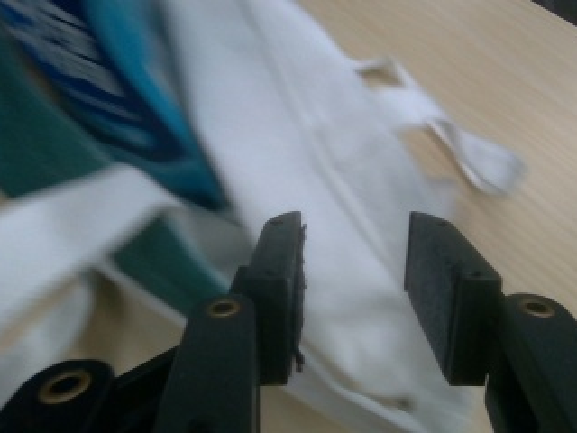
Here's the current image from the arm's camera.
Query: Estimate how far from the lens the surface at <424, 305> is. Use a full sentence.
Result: The camera is separated from the surface at <424, 305> by 8.6 cm.
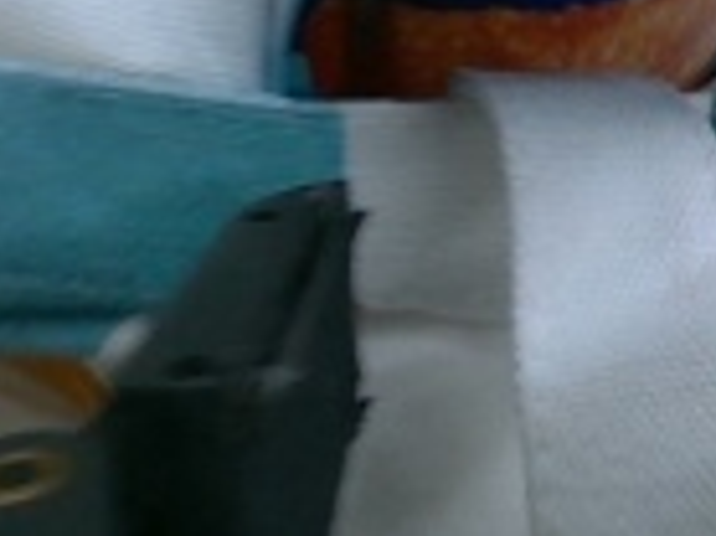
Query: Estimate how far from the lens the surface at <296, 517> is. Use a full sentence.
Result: The camera is separated from the surface at <296, 517> by 8.0 cm.
